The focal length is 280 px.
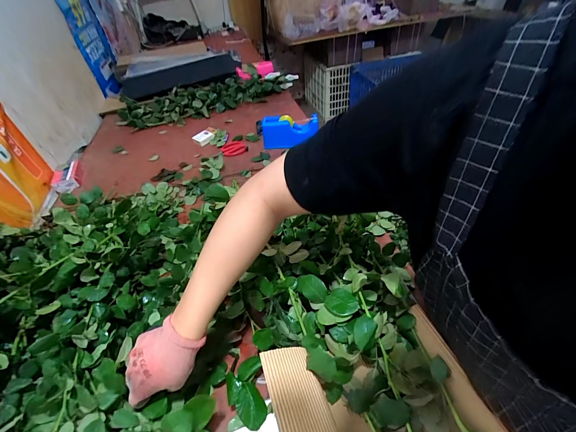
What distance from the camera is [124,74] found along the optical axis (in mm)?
1959

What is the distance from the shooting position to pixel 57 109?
1173 mm

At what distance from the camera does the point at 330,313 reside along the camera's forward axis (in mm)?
391

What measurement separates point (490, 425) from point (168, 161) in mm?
1150

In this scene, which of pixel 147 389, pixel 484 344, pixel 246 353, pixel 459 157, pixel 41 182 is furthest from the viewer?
pixel 41 182

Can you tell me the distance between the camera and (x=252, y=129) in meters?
1.415

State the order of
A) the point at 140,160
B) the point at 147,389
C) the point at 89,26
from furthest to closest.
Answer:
the point at 89,26, the point at 140,160, the point at 147,389

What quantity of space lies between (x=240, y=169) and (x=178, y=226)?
295mm

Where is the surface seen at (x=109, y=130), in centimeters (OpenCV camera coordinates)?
(-88.1, -42.5, 140.0)

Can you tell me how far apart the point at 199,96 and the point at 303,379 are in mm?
1466

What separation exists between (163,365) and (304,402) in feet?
0.637

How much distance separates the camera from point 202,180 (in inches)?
36.30

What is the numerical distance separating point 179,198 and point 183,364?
605 mm

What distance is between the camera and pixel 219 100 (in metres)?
1.446

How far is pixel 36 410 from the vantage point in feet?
1.283

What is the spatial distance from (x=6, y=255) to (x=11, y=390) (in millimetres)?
317

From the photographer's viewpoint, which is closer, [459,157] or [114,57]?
[459,157]

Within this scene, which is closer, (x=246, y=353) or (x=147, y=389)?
(x=147, y=389)

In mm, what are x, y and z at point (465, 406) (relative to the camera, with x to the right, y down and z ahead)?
(197, 211, 314)

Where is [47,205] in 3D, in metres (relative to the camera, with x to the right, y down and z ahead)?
(-0.796, -0.034, 0.938)

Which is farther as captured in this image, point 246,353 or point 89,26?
point 89,26

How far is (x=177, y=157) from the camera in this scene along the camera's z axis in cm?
113.2

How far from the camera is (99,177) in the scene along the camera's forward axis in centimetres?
103.8
